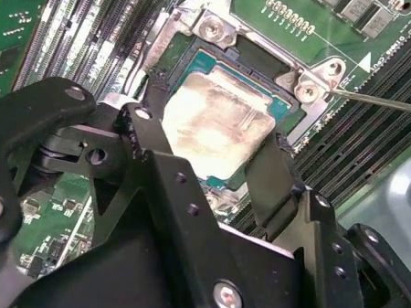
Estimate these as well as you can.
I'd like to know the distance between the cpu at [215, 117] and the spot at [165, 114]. Approximately 2.0 cm.
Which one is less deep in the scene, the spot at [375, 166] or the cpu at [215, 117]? The cpu at [215, 117].
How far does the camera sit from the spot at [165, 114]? Approximately 14.6 cm.
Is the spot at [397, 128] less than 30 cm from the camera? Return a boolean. True
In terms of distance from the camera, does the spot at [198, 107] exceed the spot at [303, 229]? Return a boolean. True
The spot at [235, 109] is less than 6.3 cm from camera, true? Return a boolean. False
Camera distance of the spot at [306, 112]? Approximately 15.5 cm.
